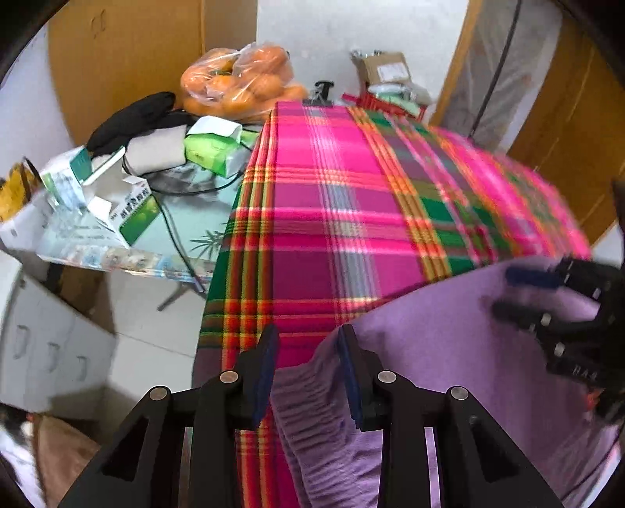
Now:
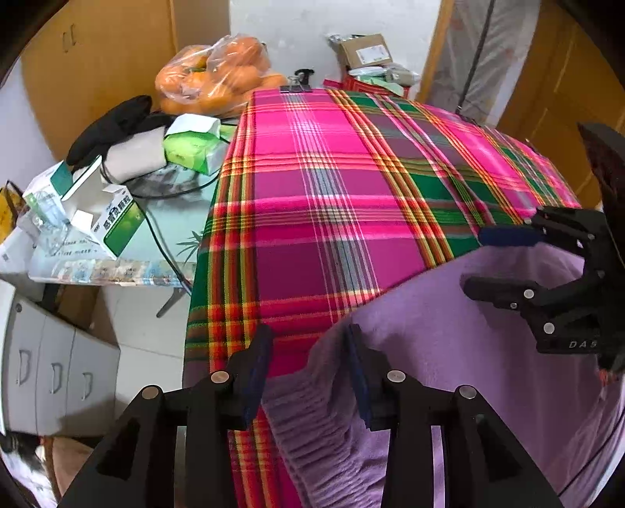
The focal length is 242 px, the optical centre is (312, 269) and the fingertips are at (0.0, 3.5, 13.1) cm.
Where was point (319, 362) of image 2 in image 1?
[321, 357]
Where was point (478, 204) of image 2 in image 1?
[479, 228]
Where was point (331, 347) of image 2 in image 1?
[332, 345]
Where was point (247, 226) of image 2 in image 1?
[265, 231]
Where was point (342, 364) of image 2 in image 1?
[341, 361]
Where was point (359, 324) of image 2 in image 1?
[354, 326]
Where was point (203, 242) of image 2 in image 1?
[224, 242]
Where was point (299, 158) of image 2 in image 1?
[317, 172]
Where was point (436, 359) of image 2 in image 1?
[427, 364]
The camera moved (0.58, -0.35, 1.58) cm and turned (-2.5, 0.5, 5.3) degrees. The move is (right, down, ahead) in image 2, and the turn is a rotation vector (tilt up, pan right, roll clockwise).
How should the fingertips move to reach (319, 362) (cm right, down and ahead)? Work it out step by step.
In image 1: (321, 357)
Lens distortion: small
Without the rotation = (321, 357) rotated by (2.5, -0.5, -5.3) degrees = (326, 344)
Disparity in y = 344 - 362 = -18 px
Pixels from centre = 344 - 269 = 75 px
Depth = (focal length * move down - pixels from centre * move ahead) / disparity = (242 * (-0.35) - 75 * 1.58) / (-18) = (-84.7 - 118.5) / (-18) = -203.2 / (-18) = 11.3 cm
Right of the camera ~ 0.4 cm
Down from the camera ~ 4.6 cm
Offset = (right, down, depth) - fingertips = (0.4, 4.6, 11.3) - (0.0, 3.5, 13.1) = (0.4, 1.1, -1.8) cm
If I closed now, would that point be between the fingertips? yes
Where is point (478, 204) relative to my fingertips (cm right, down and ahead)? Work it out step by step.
In image 1: (479, 228)
Lens distortion: too large to triangulate
Estimated depth ~ 19.5 cm
Right of the camera ~ 16.8 cm
Down from the camera ~ -6.5 cm
Offset = (right, down, depth) - fingertips = (16.8, -6.5, 19.5) - (0.0, 3.5, 13.1) = (16.8, -10.0, 6.4) cm
If I closed now, would that point be between the fingertips? no
